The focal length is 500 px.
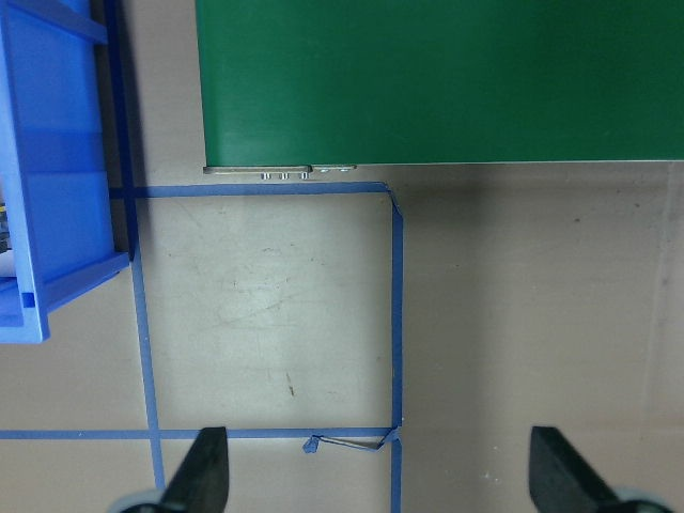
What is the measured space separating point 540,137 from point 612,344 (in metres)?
0.228

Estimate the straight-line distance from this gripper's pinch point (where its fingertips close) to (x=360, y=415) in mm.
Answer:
338

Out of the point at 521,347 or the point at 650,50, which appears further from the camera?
the point at 521,347

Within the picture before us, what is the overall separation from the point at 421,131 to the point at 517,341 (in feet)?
0.747

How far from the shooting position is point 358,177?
437 millimetres

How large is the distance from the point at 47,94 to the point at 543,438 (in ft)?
1.234

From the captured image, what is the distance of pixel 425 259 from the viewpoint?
0.452m

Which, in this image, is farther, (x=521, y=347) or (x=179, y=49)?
(x=521, y=347)

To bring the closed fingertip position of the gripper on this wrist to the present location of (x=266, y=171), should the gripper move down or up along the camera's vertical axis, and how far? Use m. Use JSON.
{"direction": "up", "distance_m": 0.122}

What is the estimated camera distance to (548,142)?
362 mm

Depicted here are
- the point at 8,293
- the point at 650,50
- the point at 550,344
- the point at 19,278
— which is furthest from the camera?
the point at 550,344

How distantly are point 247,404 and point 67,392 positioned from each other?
0.577 feet

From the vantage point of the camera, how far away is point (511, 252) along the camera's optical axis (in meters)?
0.450

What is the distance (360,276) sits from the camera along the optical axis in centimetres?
45.6

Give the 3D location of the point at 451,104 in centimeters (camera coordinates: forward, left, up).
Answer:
(35.8, -7.7, 11.1)

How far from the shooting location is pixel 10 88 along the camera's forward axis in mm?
294

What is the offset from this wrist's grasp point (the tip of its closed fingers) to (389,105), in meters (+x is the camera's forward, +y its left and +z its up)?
(0.198, -0.020, 0.168)

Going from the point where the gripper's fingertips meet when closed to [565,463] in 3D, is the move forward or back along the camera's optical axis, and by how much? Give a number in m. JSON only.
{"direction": "back", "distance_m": 0.038}

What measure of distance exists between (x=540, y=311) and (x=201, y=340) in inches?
12.56

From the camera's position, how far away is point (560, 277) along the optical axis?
45.4cm

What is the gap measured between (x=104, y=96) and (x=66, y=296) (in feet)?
0.593

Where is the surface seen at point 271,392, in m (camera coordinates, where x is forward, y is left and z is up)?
(0.481, 0.071, -0.130)

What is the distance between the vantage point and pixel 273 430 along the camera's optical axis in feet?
1.601

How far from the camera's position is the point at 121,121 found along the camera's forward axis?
16.88 inches

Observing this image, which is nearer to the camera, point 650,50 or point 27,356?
point 650,50

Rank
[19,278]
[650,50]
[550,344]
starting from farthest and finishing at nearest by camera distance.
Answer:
1. [550,344]
2. [650,50]
3. [19,278]

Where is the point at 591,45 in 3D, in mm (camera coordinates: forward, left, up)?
(350, -175, 151)
